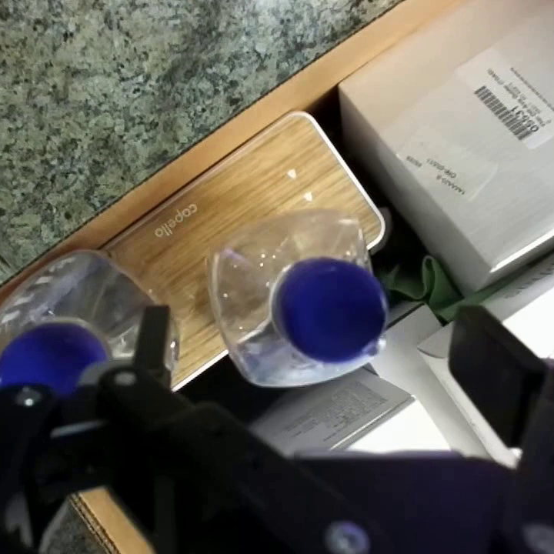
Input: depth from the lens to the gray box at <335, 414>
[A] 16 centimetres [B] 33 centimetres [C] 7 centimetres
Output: [B] 33 centimetres
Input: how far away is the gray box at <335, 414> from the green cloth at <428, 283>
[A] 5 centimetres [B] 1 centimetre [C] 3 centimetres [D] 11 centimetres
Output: [D] 11 centimetres
